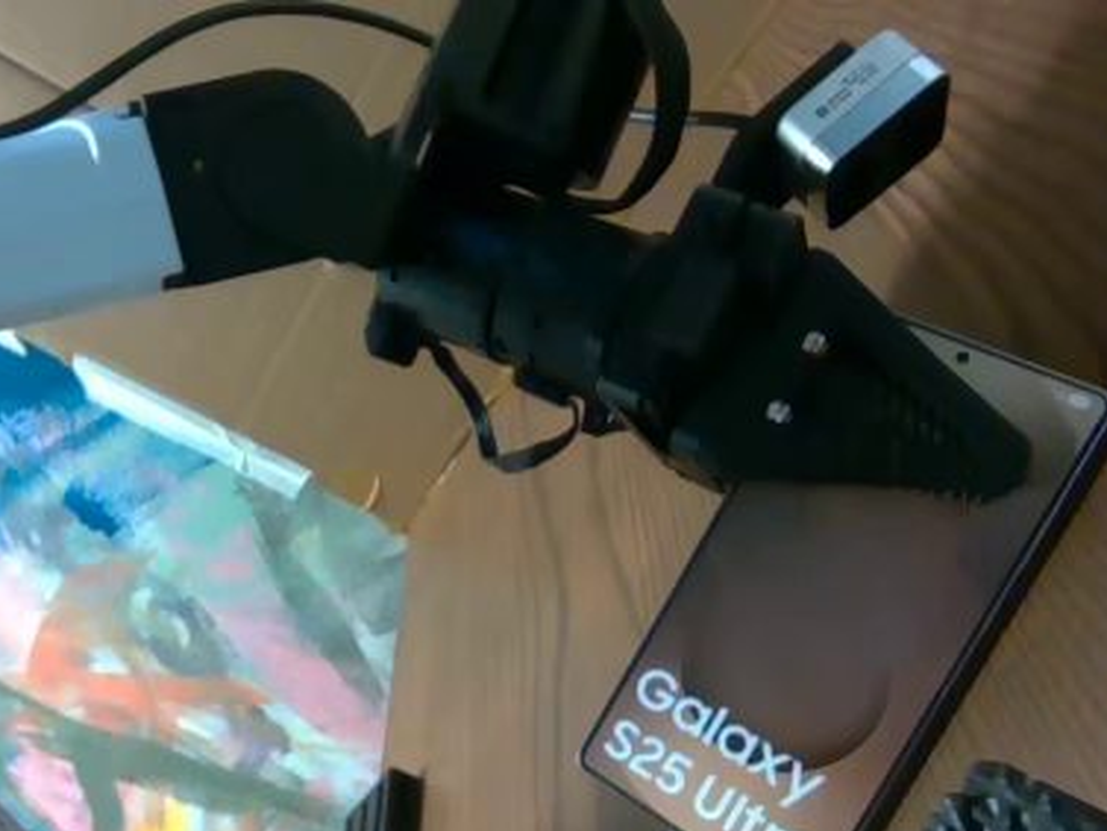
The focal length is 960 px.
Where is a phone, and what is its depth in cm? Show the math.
Position in the image: (847, 588)
Edge pixels: (720, 513), (979, 669)
Size in pixels = √((979 − 720)² + (669 − 513)²) = 302 px
True size ≈ 7.8 cm
Distance = focal length × true size / size in pixels = 960 × 7.8 / 302 = 24.8 cm
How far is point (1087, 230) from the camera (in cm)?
29.1
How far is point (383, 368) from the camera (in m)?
0.835
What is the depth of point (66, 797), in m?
1.217
